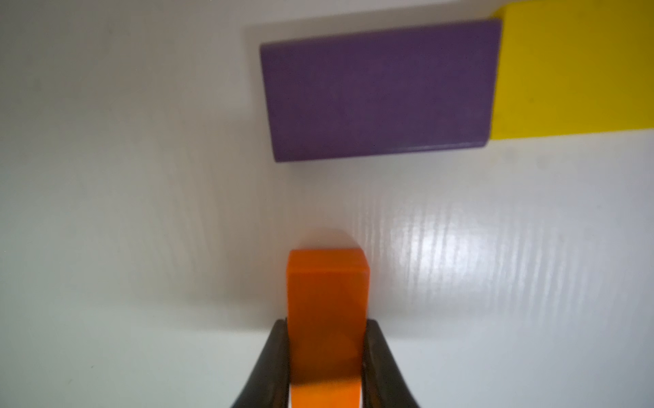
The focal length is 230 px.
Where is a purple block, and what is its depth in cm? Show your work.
Position in the image: (393, 91)
Edges: (267, 105), (495, 81)
Size in pixels = sqrt((495 - 267)**2 + (105 - 81)**2) = 229 px
True size ~ 5.9 cm
Depth = focal length * true size / size in pixels = 230 * 5.9 / 229 = 5.9 cm
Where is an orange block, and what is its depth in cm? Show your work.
Position in the image: (328, 275)
Edges: (288, 328), (365, 328)
Size in pixels = 365 - 288 = 77 px
True size ~ 2.6 cm
Depth = focal length * true size / size in pixels = 230 * 2.6 / 77 = 7.8 cm
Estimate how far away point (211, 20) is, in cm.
6.8
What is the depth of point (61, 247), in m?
0.095
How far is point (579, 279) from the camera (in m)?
0.085
